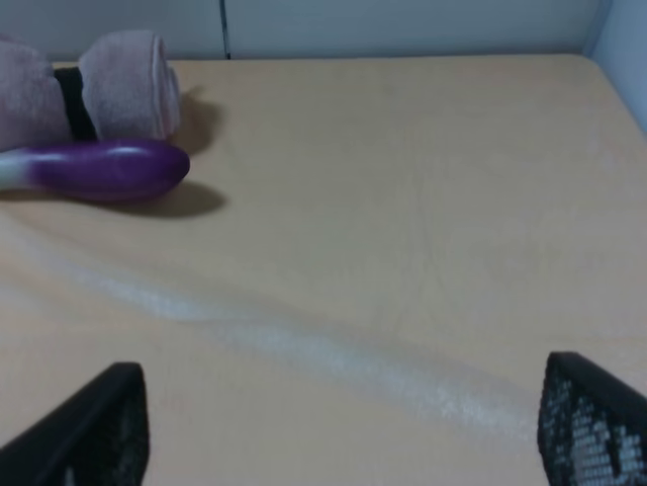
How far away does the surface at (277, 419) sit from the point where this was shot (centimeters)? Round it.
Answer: ~40 centimeters
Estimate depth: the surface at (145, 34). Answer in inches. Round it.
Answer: ~21 inches
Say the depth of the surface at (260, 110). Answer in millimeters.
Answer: ~621 millimeters
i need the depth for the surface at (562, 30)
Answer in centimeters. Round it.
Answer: ~69 centimeters
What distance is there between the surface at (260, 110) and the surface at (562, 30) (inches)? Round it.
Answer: ~14 inches
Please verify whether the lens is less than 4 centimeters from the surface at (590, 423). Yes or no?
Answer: no
